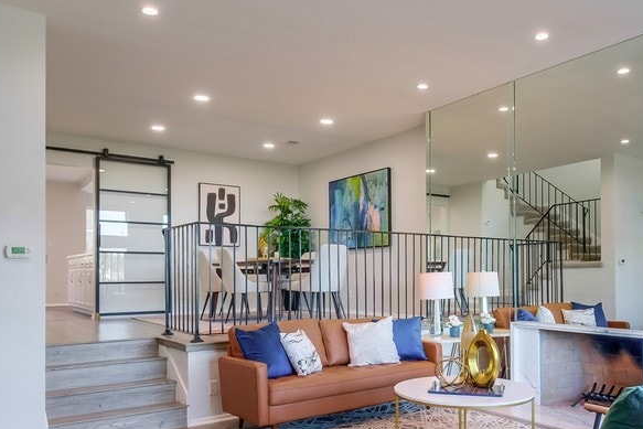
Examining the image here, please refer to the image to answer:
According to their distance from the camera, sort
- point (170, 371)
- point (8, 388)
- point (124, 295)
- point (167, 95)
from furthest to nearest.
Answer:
point (124, 295) > point (167, 95) > point (170, 371) > point (8, 388)

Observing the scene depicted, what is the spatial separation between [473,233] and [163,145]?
5.12 metres

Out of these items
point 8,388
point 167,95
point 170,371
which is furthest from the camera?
point 167,95

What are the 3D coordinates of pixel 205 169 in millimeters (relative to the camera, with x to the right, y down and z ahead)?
(-1814, -691, 9194)

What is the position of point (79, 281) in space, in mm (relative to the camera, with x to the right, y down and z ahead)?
(-3789, 1117, 9160)

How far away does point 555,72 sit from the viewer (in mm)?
4934

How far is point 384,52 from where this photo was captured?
4814 millimetres

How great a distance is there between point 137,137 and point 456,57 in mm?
5103

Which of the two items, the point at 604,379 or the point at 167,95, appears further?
the point at 167,95

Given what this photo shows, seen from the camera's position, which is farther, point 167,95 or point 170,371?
point 167,95

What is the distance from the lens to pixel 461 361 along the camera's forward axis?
3.38 m

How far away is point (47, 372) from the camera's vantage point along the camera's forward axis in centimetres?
469

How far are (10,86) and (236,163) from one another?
527cm

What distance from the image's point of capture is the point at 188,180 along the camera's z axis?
9034mm

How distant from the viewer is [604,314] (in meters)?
4.23

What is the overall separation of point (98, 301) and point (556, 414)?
6.51m

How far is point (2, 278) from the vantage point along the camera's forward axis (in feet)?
13.3

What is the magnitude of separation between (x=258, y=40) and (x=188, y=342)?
261 centimetres

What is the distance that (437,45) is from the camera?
4.64 meters

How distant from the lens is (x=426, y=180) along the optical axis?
658cm

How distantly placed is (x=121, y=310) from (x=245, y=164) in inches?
119

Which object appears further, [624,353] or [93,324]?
[93,324]

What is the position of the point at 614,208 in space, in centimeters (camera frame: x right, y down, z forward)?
(239, -5, 415)
